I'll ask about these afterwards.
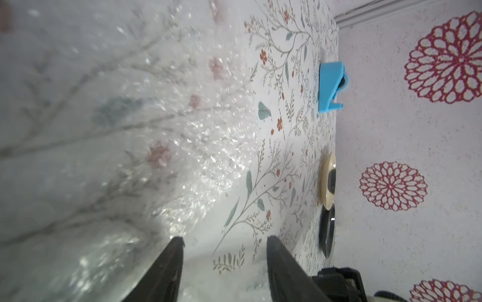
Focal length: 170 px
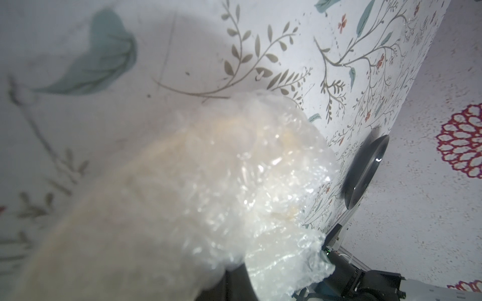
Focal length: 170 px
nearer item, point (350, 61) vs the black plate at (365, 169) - point (350, 61)
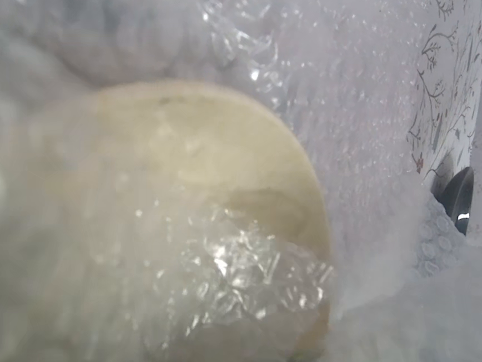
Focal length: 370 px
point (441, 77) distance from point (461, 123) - 115 millimetres
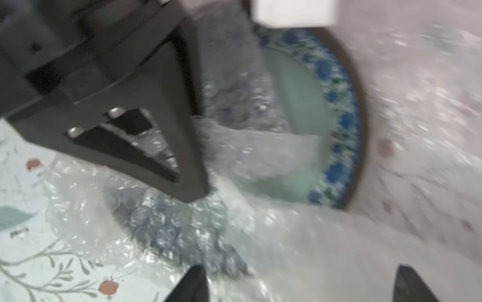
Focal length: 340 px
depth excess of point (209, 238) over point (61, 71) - 84 millimetres
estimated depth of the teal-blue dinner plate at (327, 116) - 208 millimetres
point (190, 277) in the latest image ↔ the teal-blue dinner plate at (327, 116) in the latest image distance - 140 millimetres
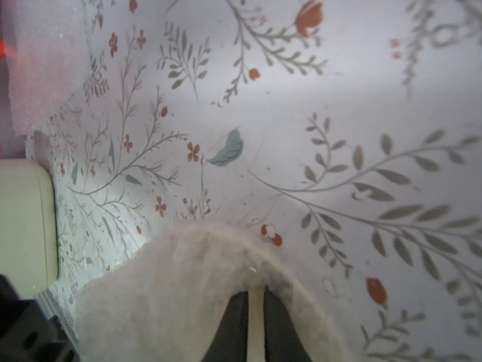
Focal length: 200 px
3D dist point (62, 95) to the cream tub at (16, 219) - 184 millimetres
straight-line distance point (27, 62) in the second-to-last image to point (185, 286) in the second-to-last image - 75 millimetres
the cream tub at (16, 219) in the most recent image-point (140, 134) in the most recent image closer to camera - point (140, 134) in the most recent image
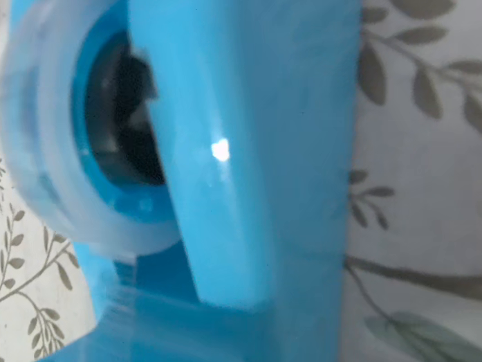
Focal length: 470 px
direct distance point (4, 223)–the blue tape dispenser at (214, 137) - 135 millimetres
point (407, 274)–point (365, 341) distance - 14 millimetres
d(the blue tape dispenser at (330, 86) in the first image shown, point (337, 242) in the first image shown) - 708 millimetres
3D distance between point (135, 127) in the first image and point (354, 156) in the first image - 752 millimetres
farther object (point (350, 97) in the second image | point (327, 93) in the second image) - point (350, 97) in the second image
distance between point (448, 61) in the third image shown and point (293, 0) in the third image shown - 217 millimetres
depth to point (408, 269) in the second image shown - 526 millimetres
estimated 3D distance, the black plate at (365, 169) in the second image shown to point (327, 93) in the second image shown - 233 millimetres
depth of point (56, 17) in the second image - 43 millimetres
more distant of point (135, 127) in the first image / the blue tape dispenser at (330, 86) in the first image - the blue tape dispenser at (330, 86) in the first image
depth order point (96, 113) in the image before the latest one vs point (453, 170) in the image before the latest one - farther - point (96, 113) in the image before the latest one
